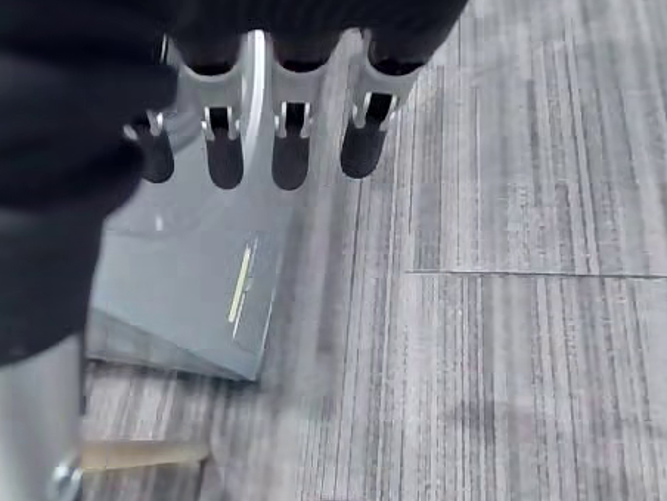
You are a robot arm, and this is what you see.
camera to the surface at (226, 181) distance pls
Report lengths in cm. Around 19.1 cm.
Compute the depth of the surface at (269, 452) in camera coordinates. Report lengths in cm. Around 55.3 cm.
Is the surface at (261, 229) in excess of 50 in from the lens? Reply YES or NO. NO.
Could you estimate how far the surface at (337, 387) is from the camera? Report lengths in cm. Around 57.2 cm.
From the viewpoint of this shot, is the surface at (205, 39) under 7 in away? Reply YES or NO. YES.
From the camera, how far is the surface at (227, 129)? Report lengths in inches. Around 6.5 in.
